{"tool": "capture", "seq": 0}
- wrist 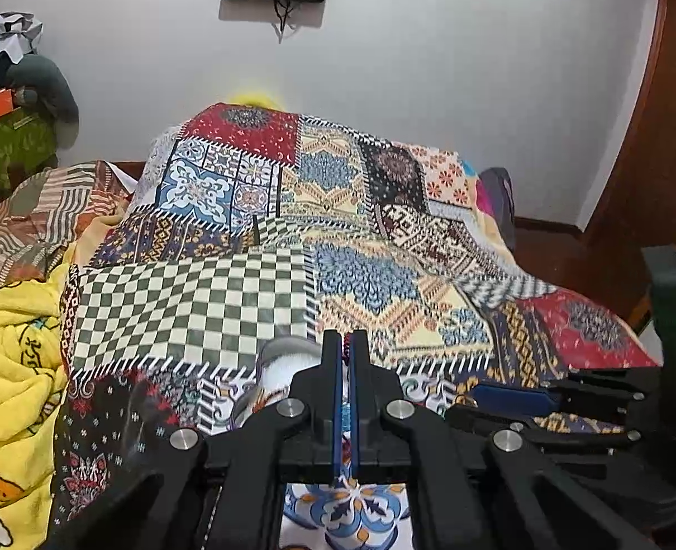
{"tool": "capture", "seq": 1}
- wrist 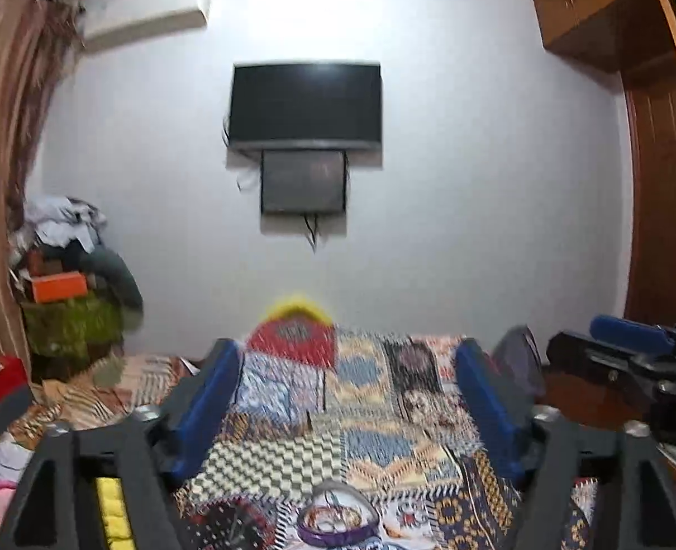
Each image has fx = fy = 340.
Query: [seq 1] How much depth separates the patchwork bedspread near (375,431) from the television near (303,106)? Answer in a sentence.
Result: The gap is 881 mm.
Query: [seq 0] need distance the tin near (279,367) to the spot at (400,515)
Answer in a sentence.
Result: I get 143 mm.
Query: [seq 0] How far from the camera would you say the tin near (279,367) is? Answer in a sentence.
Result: Its depth is about 254 mm.
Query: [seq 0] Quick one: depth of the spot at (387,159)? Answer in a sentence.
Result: It's about 744 mm away.
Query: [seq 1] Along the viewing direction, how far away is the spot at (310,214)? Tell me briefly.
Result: Somewhere near 1634 mm.
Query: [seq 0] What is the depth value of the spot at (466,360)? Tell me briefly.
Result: Somewhere near 294 mm.
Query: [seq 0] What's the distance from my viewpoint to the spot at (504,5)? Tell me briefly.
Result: 1048 mm from the camera.
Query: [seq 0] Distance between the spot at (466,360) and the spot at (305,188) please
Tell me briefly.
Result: Looks like 452 mm.
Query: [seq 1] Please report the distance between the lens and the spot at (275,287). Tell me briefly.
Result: About 1697 mm.
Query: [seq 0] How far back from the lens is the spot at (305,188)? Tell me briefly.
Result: Close to 631 mm.
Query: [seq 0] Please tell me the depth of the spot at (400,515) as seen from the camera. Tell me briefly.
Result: 191 mm.
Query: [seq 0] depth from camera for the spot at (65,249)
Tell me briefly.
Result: Somewhere near 607 mm.
